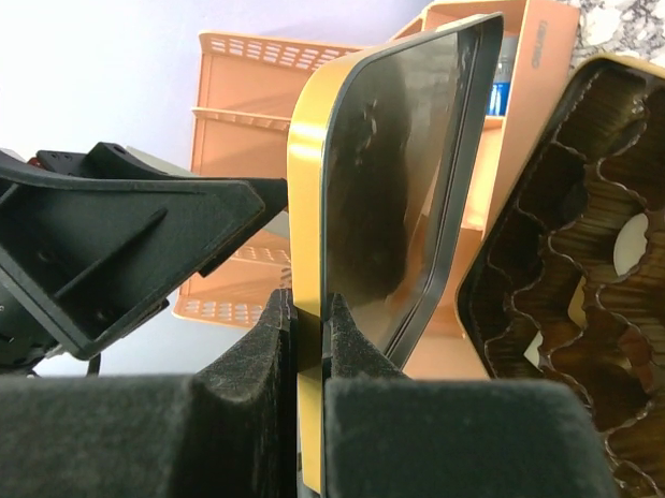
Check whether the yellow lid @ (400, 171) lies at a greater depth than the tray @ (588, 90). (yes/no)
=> no
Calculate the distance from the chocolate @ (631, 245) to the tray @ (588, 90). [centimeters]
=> Close to 8.2 cm.
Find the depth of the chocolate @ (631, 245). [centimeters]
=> That's 20.4 cm.
